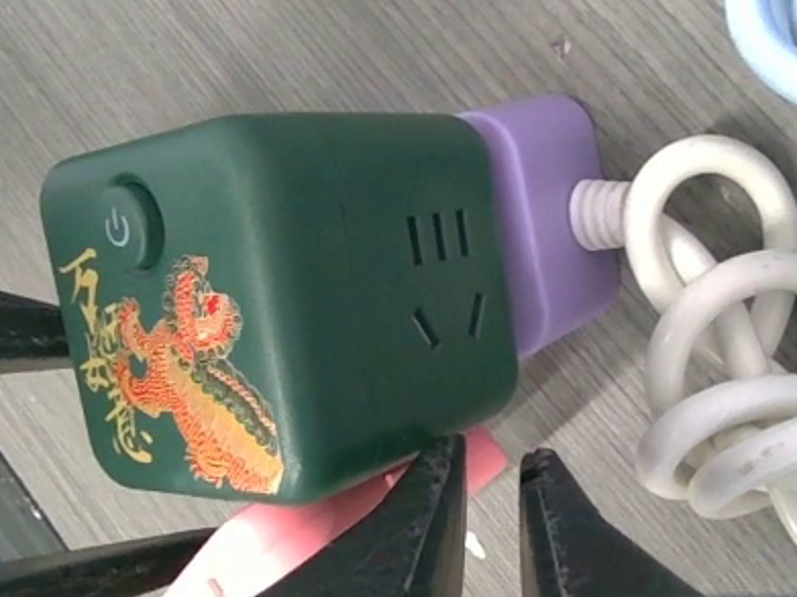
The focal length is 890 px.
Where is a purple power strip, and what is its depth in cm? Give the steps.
Position in the image: (539, 131)
Edges: (522, 101), (576, 327)
Size in pixels = √((576 - 522)² + (327 - 101)²) = 232 px
Physical size ≈ 4.4 cm
Distance = focal length × physical size / size in pixels = 890 × 4.4 / 232 = 16.9 cm
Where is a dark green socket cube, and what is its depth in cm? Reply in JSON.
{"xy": [274, 243], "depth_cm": 11.6}
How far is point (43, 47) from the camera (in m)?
0.270
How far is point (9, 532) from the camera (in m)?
0.389
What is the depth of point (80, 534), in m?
0.357
